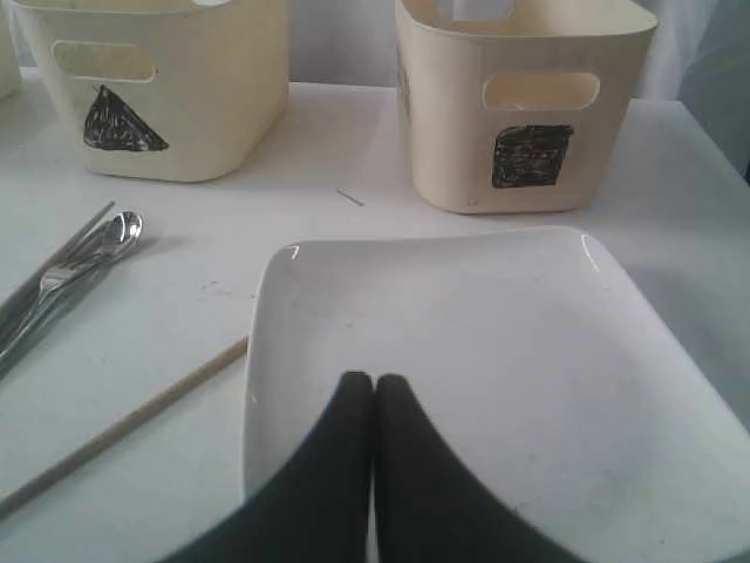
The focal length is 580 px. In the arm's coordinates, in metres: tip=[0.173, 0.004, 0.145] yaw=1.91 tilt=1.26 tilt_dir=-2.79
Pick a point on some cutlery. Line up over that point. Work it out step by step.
Cutlery: at (70, 276)
Where the gripper would land: below the image
Offset right in the image ~ -0.212 m
Offset up in the image ~ 0.235 m
Image right, in the arm's axes = (cos(yaw), sin(yaw)) = (cos(1.91), sin(1.91)) = (-0.333, 0.943)
Image up, in the arm's axes = (-sin(yaw), cos(yaw)) = (-0.943, -0.333)
Move = offset right * image right + offset up * image up = -0.212 * (-0.333, 0.943) + 0.235 * (-0.943, -0.333) = (-0.151, -0.278) m
Target = tip + move = (0.173, 0.004) + (-0.151, -0.278) = (0.022, -0.274) m
Distance to move = sqrt((-0.151)**2 + (-0.278)**2) = 0.316 m
Lined up to begin with (within 0.02 m)? 0.316 >= 0.02, so no
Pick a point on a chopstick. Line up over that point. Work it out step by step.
Chopstick: at (129, 422)
Where the gripper would land: below the image
Offset right in the image ~ -0.132 m
Offset up in the image ~ 0.115 m
Image right, in the arm's axes = (cos(yaw), sin(yaw)) = (cos(1.91), sin(1.91)) = (-0.333, 0.943)
Image up, in the arm's axes = (-sin(yaw), cos(yaw)) = (-0.943, -0.333)
Move = offset right * image right + offset up * image up = -0.132 * (-0.333, 0.943) + 0.115 * (-0.943, -0.333) = (-0.064, -0.163) m
Target = tip + move = (0.173, 0.004) + (-0.064, -0.163) = (0.109, -0.159) m
Distance to move = sqrt((-0.064)**2 + (-0.163)**2) = 0.175 m
Lined up to begin with (within 0.02 m)? 0.175 >= 0.02, so no
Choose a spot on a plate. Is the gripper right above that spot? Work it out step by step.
Plate: at (469, 352)
Where the gripper would land: below the image
Offset right in the image ~ 0.054 m
Offset up in the image ~ 0.162 m
Image right, in the arm's axes = (cos(yaw), sin(yaw)) = (cos(1.91), sin(1.91)) = (-0.333, 0.943)
Image up, in the arm's axes = (-sin(yaw), cos(yaw)) = (-0.943, -0.333)
Move = offset right * image right + offset up * image up = 0.054 * (-0.333, 0.943) + 0.162 * (-0.943, -0.333) = (-0.171, -0.003) m
Target = tip + move = (0.173, 0.004) + (-0.171, -0.003) = (0.002, 0.001) m
Distance to move = sqrt((-0.171)**2 + (-0.003)**2) = 0.171 m
Lined up (within 0.02 m)? 0.171 >= 0.02, so no
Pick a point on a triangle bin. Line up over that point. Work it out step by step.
Triangle bin: at (164, 82)
Where the gripper would land: below the image
Offset right in the image ~ -0.163 m
Offset up in the image ~ 0.369 m
Image right, in the arm's axes = (cos(yaw), sin(yaw)) = (cos(1.91), sin(1.91)) = (-0.333, 0.943)
Image up, in the arm's axes = (-sin(yaw), cos(yaw)) = (-0.943, -0.333)
Move = offset right * image right + offset up * image up = -0.163 * (-0.333, 0.943) + 0.369 * (-0.943, -0.333) = (-0.294, -0.277) m
Target = tip + move = (0.173, 0.004) + (-0.294, -0.277) = (-0.121, -0.273) m
Distance to move = sqrt((-0.294)**2 + (-0.277)**2) = 0.404 m
Lined up to begin with (within 0.02 m)? 0.404 >= 0.02, so no
